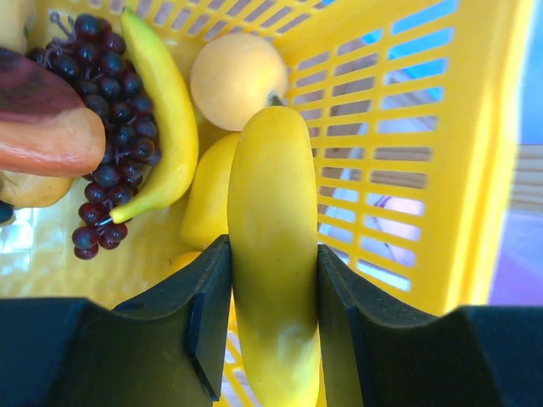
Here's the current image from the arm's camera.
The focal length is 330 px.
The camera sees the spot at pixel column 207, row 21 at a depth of 26.2 cm.
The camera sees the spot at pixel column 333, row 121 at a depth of 25.1 cm.
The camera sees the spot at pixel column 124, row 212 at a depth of 26.9 cm.
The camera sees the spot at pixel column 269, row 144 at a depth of 12.4 cm.
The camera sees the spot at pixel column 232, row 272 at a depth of 13.3 cm.
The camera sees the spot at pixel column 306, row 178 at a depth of 12.6 cm.
